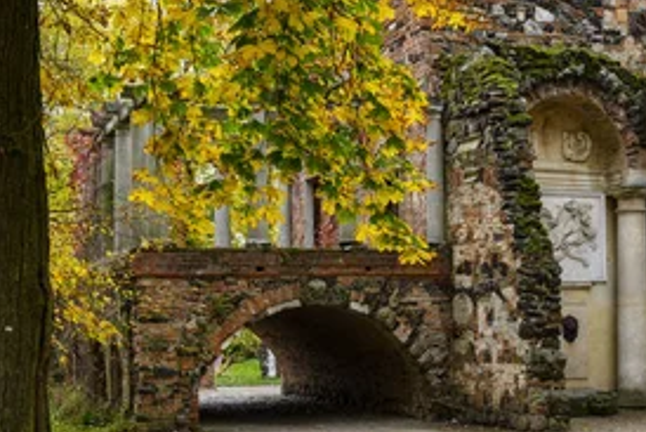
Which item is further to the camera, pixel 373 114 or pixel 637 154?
pixel 637 154

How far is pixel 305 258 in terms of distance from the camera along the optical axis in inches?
594

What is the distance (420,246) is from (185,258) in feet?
19.5

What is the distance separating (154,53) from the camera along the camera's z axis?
8.17m

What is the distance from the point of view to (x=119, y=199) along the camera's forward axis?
1701cm

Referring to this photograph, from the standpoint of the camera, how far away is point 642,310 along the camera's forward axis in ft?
57.1

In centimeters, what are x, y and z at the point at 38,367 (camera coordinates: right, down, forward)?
(-191, 102, 789)

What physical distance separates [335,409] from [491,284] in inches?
188

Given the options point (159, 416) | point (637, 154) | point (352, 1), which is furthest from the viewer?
point (637, 154)

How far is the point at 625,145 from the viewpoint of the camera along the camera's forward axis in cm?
1743

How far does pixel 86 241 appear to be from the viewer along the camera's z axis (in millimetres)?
16741

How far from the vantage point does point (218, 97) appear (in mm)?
8222

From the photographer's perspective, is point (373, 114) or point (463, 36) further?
point (463, 36)

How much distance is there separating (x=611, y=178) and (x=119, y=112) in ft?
25.5

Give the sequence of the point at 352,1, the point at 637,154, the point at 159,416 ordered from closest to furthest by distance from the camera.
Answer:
the point at 352,1 < the point at 159,416 < the point at 637,154

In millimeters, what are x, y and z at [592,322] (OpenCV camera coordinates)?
(4268, 1681, 17546)

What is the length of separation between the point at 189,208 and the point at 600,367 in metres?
10.6

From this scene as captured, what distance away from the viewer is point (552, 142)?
58.0 feet

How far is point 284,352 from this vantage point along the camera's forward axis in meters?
21.6

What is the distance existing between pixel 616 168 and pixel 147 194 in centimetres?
1090

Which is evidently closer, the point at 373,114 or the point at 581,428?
the point at 373,114

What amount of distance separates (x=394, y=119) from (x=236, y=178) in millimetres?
1242

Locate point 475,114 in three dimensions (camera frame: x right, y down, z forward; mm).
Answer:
(2133, -1424, 15724)
